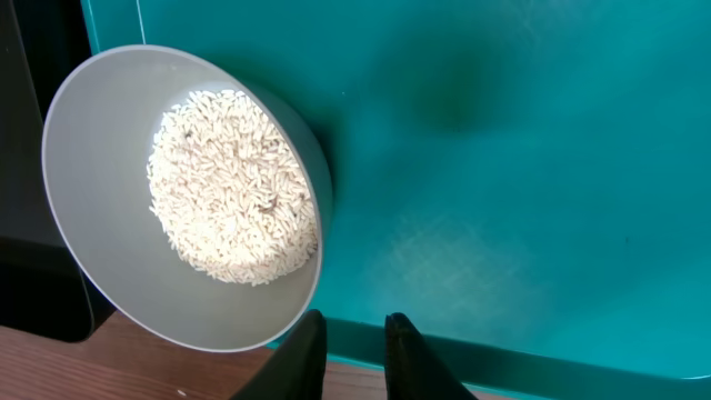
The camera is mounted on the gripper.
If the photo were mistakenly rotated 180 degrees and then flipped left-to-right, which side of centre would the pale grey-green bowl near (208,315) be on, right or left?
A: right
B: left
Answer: B
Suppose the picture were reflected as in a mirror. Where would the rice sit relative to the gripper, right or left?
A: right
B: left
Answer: A
